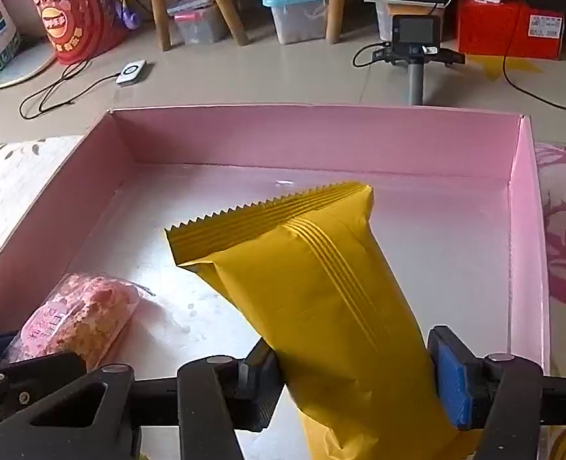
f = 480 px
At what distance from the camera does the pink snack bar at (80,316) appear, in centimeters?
20.7

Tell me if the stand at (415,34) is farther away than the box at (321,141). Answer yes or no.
Yes

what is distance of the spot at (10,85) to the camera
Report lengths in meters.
1.324

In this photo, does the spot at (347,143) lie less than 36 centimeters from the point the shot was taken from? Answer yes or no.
Yes

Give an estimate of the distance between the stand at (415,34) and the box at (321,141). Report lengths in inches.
24.1

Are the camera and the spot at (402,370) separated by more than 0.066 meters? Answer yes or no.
Yes

